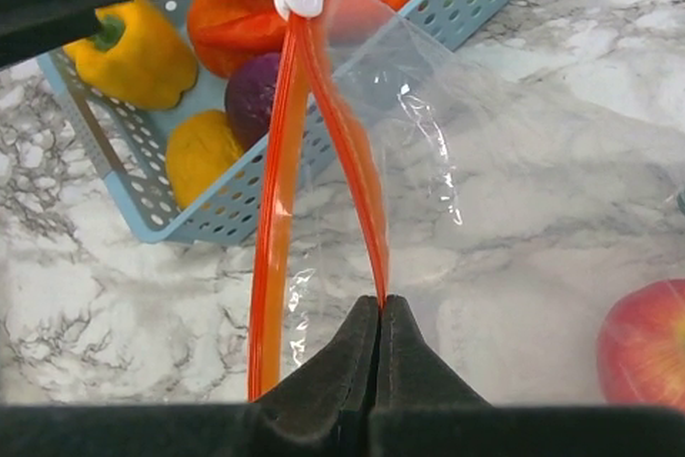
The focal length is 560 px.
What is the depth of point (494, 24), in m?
0.384
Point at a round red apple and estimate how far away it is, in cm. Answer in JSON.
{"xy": [681, 346], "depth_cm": 24.5}
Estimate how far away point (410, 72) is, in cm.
37.1
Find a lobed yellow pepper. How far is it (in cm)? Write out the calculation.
Position in the image: (139, 60)
Opposite edges: (103, 93), (169, 22)
Apparent size = √((169 - 103)² + (93 - 22)²) = 97 px
True size ≈ 7.0 cm
Depth = focal length · true size / apparent size = 560 · 7.0 / 97 = 40.4 cm
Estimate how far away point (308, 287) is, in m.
0.395
